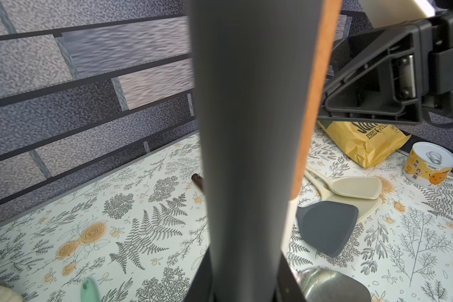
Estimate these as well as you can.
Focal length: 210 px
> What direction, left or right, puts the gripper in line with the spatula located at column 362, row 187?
Relative to my fingers, the spatula located at column 362, row 187 is on my right.
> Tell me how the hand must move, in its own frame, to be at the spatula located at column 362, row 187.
The fingertips will meet the spatula located at column 362, row 187 after a gripper-frame move of 252mm right, 212mm down and 269mm forward.
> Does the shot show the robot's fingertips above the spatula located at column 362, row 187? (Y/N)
N.
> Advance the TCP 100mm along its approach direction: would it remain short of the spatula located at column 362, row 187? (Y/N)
Y
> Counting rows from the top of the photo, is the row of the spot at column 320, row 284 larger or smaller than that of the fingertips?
The row number is larger for the spot at column 320, row 284.
